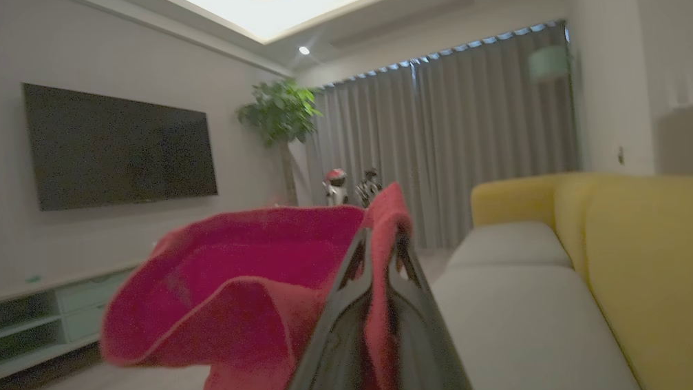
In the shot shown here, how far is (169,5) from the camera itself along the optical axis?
2792mm

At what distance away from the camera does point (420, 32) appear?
140.44 inches

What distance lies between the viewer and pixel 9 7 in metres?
2.04

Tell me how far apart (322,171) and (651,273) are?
378.5 centimetres

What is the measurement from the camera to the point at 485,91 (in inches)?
131.35

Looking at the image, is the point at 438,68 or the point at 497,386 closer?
the point at 497,386

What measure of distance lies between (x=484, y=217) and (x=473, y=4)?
2.08 m

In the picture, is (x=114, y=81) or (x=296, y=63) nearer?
(x=114, y=81)

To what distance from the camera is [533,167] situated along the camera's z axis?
10.347 ft

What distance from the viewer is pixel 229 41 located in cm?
343.4

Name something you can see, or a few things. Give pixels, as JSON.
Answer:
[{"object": "red garment", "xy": [247, 280]}]

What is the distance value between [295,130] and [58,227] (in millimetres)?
1996

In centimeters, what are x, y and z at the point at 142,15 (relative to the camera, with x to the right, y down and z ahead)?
(-153.6, -135.6, 272.9)

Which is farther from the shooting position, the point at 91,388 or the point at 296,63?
the point at 296,63

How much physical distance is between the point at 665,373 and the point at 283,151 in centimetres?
348.6

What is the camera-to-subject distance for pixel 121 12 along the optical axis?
2.58 meters

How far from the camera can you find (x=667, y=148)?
1191 mm

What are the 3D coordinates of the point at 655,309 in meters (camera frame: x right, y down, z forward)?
(0.572, 0.212, 0.556)
